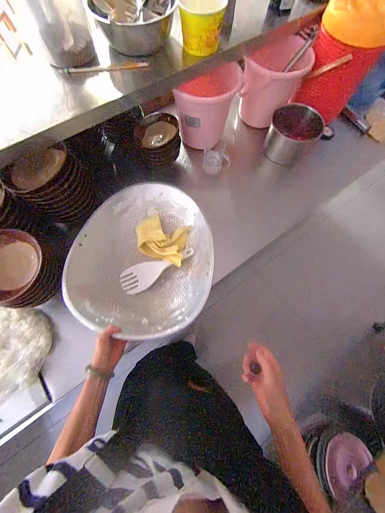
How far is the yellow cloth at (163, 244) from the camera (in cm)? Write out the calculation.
Edges: (135, 229), (185, 246)
Physical size: about 17.6 cm
Apparent size = sqrt((185 - 135)^2 + (246 - 229)^2) = 53 px
Focal length: about 200 px
Depth = focal length * physical size / apparent size = 200 * 17.6 / 53 = 66.4 cm
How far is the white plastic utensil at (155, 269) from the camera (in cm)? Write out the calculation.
Edges: (121, 287), (194, 250)
Physical size: about 26.7 cm
Apparent size = sqrt((194 - 121)^2 + (287 - 250)^2) = 82 px
Depth = focal length * physical size / apparent size = 200 * 26.7 / 82 = 65.1 cm
